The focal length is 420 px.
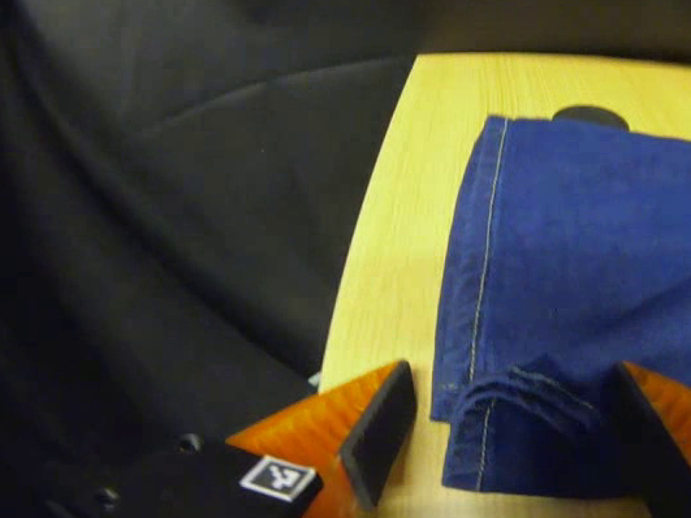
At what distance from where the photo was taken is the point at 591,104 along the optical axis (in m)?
0.249

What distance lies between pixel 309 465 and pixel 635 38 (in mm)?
405

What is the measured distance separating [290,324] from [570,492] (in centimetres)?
67.0

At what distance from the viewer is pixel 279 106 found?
1.307ft

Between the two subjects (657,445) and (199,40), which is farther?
(199,40)

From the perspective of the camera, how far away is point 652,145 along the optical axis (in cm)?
19.3

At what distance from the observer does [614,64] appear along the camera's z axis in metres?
0.273

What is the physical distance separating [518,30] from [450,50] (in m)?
0.065

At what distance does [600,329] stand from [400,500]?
124 mm

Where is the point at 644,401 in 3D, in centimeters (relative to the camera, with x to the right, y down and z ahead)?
(8.7, 5.6, 10.0)

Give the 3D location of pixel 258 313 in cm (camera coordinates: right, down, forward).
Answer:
(-16.0, 10.7, 73.1)

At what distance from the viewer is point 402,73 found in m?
0.354

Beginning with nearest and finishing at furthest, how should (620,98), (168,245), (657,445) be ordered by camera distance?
(657,445)
(620,98)
(168,245)

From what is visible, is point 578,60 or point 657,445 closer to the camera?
point 657,445

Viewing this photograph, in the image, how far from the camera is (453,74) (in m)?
0.310

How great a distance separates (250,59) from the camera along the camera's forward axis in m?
0.357

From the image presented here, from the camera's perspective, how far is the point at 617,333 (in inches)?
5.87
